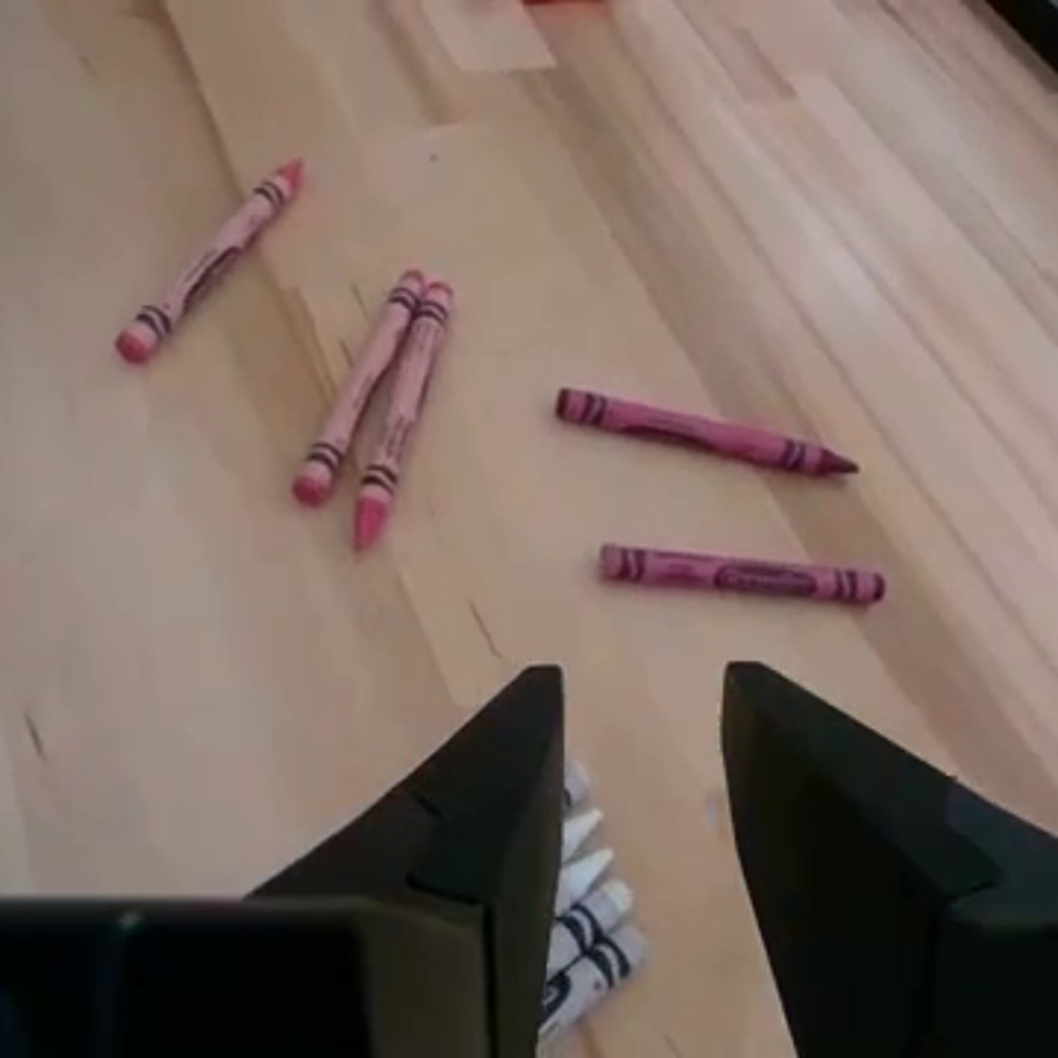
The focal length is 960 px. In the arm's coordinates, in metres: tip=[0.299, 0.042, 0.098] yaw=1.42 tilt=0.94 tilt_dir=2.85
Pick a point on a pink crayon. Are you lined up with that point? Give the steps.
Pink crayon: at (154, 321)
Going straight down, the gripper lands at: (515, 904)
Gap right in the image ≈ -0.105 m
Gap up in the image ≈ 0.145 m
Image right, in the arm's axes = (cos(yaw), sin(yaw)) = (cos(1.42), sin(1.42)) = (0.150, 0.989)
Image up, in the arm's axes = (-sin(yaw), cos(yaw)) = (-0.989, 0.150)
Move = gap right × image right + gap up × image up = -0.105 × (0.150, 0.989) + 0.145 × (-0.989, 0.150) = (-0.159, -0.082) m
New position = tip + move = (0.299, 0.042) + (-0.159, -0.082) = (0.140, -0.040) m
Distance to move = √((-0.159)² + (-0.082)²) = 0.179 m
Lined up (within 0.02 m)? 0.179 ≥ 0.02, so no
